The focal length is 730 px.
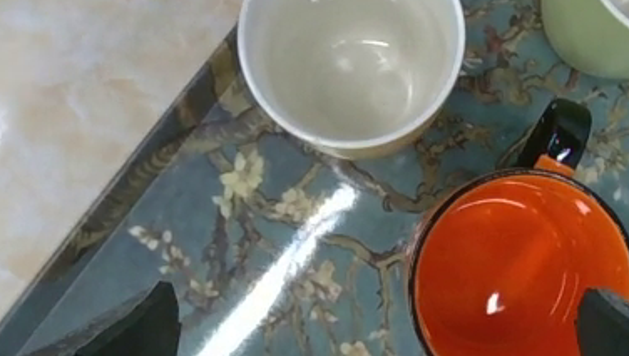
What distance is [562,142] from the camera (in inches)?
10.82

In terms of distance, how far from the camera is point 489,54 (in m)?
0.354

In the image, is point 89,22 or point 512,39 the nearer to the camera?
point 512,39

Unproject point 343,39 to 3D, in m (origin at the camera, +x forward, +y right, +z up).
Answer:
(0.351, 0.015, 0.067)

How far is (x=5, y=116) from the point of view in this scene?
382 millimetres

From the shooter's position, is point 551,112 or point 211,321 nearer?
point 551,112

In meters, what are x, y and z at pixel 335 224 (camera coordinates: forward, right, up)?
(0.356, 0.011, -0.023)

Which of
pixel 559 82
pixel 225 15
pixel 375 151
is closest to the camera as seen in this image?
pixel 375 151

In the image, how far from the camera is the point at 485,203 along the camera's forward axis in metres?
0.342

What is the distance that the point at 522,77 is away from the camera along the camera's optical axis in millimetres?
352

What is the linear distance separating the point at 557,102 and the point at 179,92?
0.617 ft

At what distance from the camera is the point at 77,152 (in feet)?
1.238

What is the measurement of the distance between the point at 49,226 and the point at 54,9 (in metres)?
0.109

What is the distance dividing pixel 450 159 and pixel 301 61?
8.8cm

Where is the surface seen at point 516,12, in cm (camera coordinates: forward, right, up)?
(35.5, 10.1, 8.3)

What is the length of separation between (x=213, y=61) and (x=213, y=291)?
112mm

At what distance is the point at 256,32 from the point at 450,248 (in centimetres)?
14.4

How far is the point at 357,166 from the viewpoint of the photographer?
35.7 centimetres

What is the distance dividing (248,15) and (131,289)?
0.167 metres

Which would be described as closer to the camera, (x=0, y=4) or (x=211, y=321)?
(x=211, y=321)

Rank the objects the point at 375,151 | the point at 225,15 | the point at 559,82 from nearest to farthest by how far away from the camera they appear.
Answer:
the point at 375,151, the point at 559,82, the point at 225,15

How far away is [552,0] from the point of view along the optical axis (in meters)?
0.310

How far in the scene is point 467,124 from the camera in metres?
0.353
